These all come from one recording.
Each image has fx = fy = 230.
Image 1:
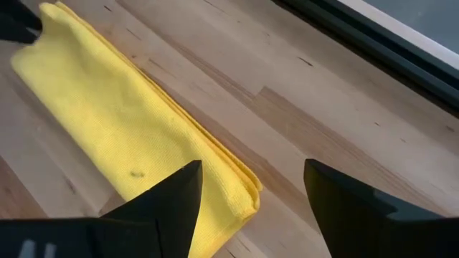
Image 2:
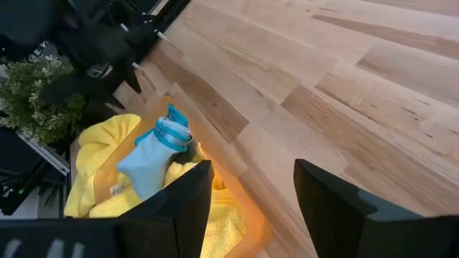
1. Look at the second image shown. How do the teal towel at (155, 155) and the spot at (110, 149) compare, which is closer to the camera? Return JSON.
{"value": "teal towel at (155, 155)"}
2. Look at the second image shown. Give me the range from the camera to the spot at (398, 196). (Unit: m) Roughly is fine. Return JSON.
{"value_m": 0.20}
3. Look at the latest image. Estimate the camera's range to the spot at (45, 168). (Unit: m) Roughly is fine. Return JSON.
{"value_m": 0.70}
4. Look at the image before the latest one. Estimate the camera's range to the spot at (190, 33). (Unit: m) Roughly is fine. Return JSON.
{"value_m": 0.25}
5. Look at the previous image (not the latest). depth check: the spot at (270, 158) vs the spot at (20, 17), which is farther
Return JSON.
{"value": "spot at (20, 17)"}
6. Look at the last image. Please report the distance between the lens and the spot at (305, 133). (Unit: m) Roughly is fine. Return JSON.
{"value_m": 0.28}
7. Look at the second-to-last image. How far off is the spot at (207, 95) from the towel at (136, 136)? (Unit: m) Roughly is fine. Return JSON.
{"value_m": 0.09}
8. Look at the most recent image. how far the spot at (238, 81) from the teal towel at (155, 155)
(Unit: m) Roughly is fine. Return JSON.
{"value_m": 0.19}
